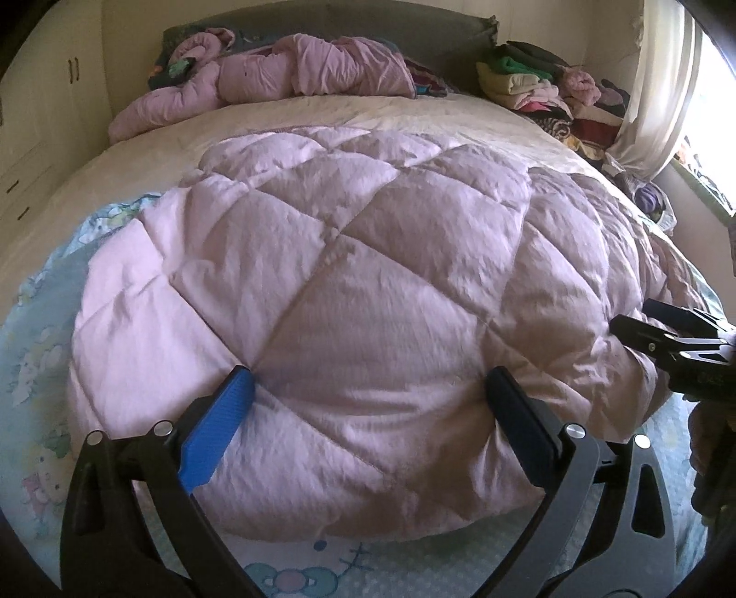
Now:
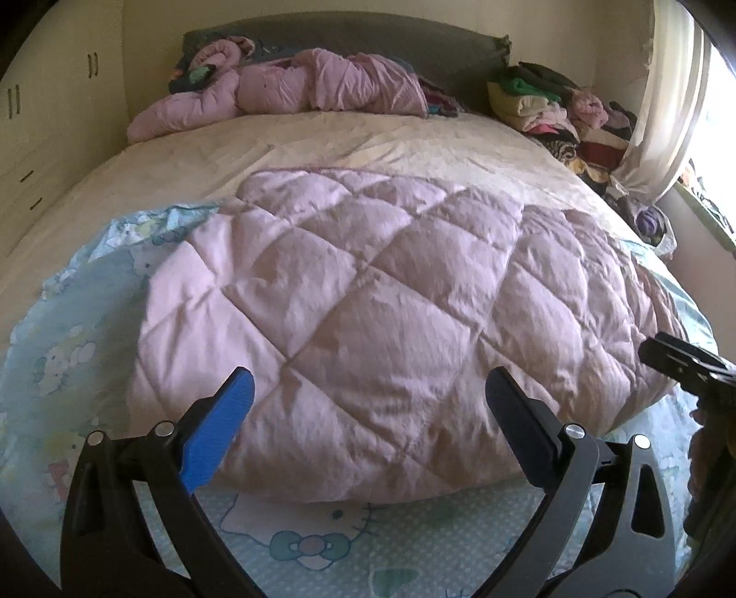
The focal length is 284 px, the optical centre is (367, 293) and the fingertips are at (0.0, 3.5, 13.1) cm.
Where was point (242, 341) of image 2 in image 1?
[189, 340]
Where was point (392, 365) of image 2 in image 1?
[370, 374]
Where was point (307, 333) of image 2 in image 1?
[264, 333]
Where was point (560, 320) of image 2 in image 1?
[585, 301]
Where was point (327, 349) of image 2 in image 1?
[288, 355]
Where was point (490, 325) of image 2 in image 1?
[502, 311]
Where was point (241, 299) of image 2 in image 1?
[187, 289]
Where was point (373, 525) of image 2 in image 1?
[364, 557]
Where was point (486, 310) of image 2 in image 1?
[498, 289]
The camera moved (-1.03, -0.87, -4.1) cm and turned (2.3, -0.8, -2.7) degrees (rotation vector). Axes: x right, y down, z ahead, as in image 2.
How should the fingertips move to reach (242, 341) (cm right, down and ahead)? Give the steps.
Match in image 1: (189, 340)
Lens distortion: too large to triangulate
Depth by eye ≈ 13.9 cm
Right of the camera ≈ -6.7 cm
Down from the camera ≈ 2.6 cm
Offset = (right, down, depth) − fingertips = (-6.7, 2.6, 13.9) − (0.0, 3.5, 13.1) = (-6.7, -0.9, 0.8) cm
Between the fingers? no
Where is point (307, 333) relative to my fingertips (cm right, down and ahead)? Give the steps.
Match in image 1: (264, 333)
Lens distortion: too large to triangulate
Depth by eye ≈ 14.7 cm
Right of the camera = (x − centre x) × depth / focal length = (307 − 367) × 14.7 / 284 = -3.1 cm
Down from the camera = (y − centre y) × depth / focal length = (333 − 293) × 14.7 / 284 = 2.1 cm
Offset = (right, down, depth) − fingertips = (-3.1, 2.1, 14.7) − (0.0, 3.5, 13.1) = (-3.1, -1.4, 1.6) cm
Between the fingers? no
